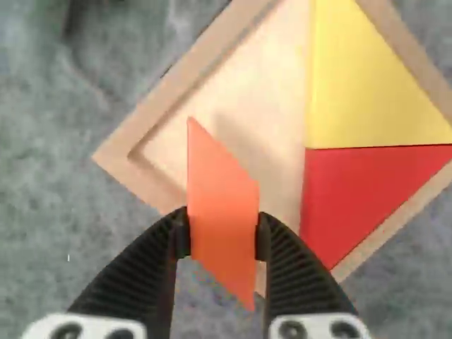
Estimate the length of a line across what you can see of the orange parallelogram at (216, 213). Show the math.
Physical span: about 2.7 cm
Endpoints: (187, 213), (258, 213)
Span in pixels = 258 - 187 = 71 px
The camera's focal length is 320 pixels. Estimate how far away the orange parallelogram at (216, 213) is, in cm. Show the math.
Depth = focal length * physical span / span in pixels = 320 * 2.7 / 71 = 12.2 cm
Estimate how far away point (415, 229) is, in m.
0.158
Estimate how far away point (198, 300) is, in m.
0.153
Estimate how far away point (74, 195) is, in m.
0.134
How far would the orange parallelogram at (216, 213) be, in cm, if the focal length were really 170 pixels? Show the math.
Depth = focal length * physical span / span in pixels = 170 * 2.7 / 71 = 6.5 cm
